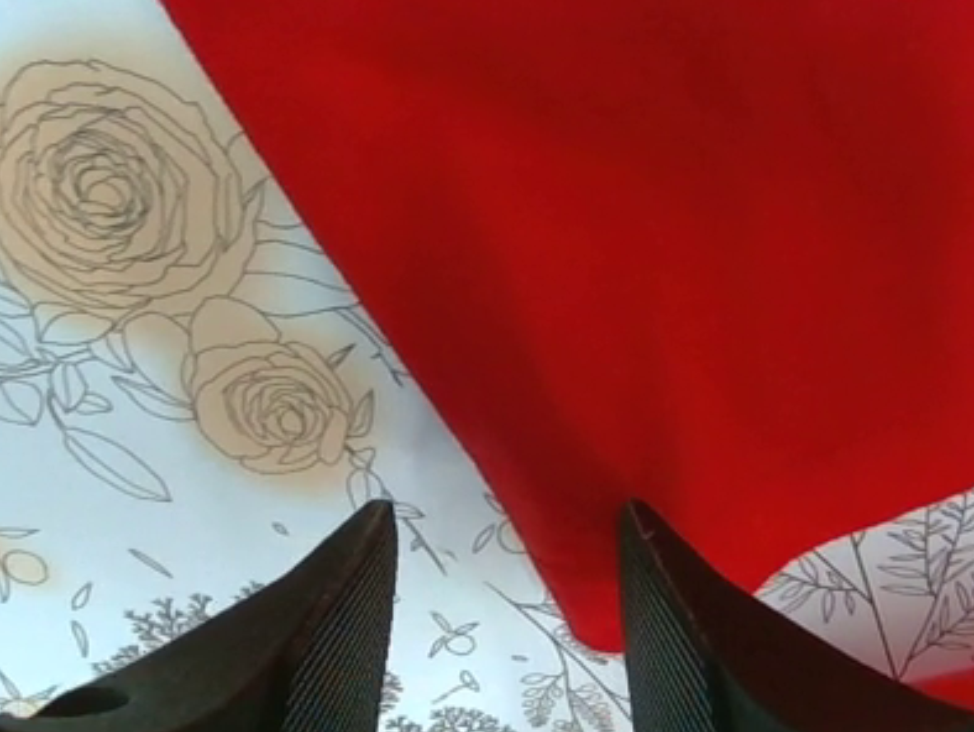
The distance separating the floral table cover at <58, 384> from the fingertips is 7.5 cm.
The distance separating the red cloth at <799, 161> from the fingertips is 6.8 cm.
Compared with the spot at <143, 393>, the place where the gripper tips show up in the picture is lower.
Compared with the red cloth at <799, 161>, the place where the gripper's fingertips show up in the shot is lower.
